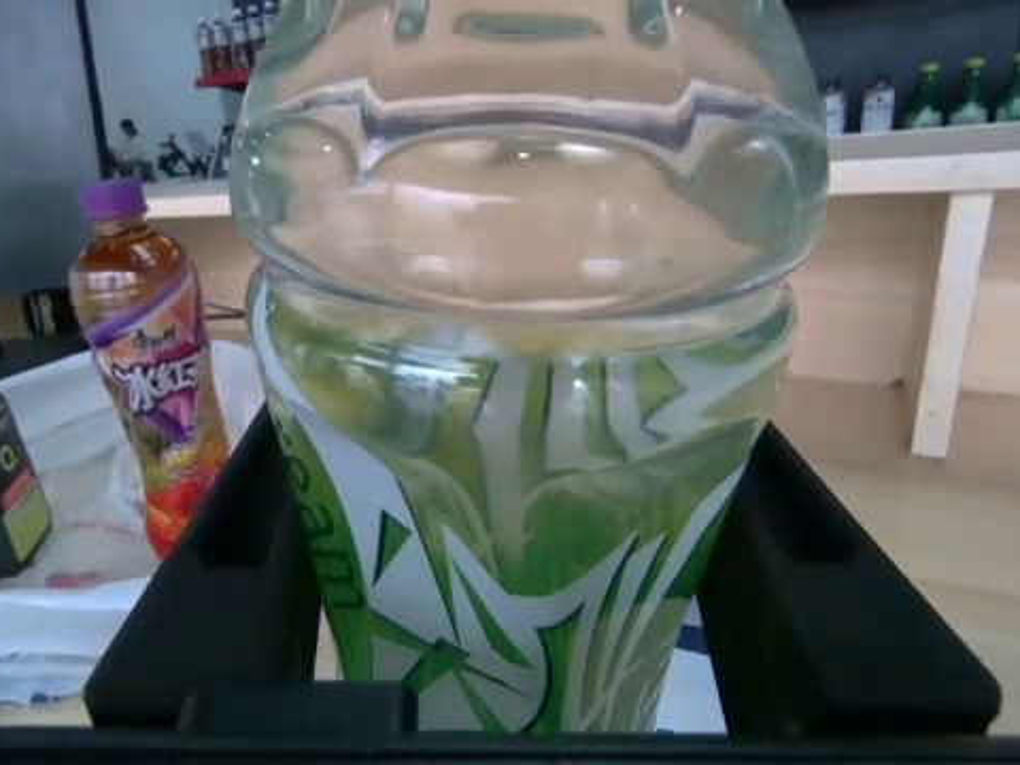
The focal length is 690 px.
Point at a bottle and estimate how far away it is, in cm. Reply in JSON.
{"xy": [134, 275], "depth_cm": 34.0}
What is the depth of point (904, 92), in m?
1.508
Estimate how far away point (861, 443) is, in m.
0.419
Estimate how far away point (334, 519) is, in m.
0.081
